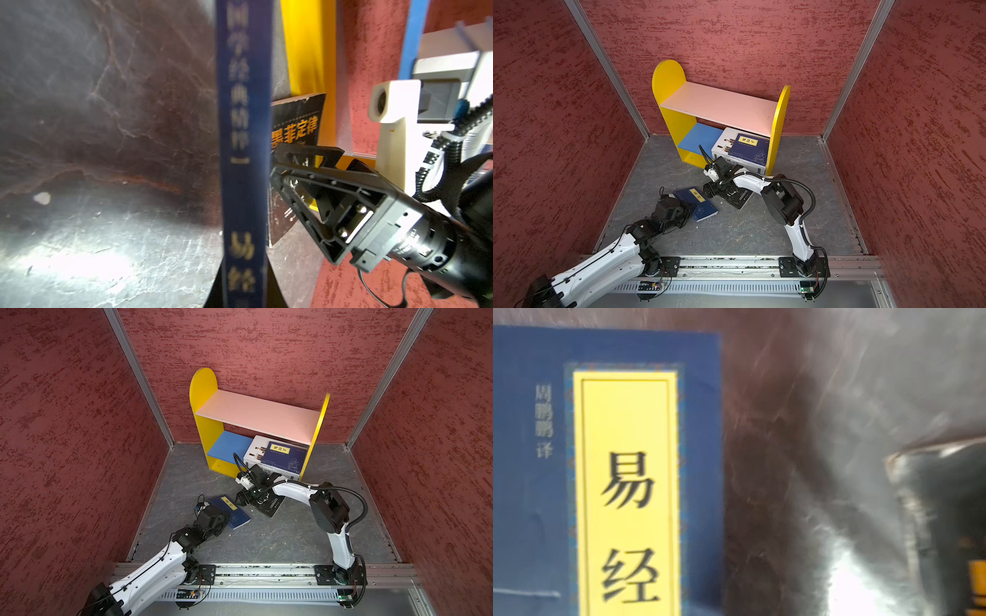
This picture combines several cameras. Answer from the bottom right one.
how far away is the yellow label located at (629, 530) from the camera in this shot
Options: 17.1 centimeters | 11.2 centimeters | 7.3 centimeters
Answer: 11.2 centimeters
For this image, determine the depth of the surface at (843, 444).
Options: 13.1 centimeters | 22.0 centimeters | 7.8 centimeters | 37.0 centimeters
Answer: 13.1 centimeters
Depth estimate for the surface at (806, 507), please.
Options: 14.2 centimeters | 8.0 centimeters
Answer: 14.2 centimeters
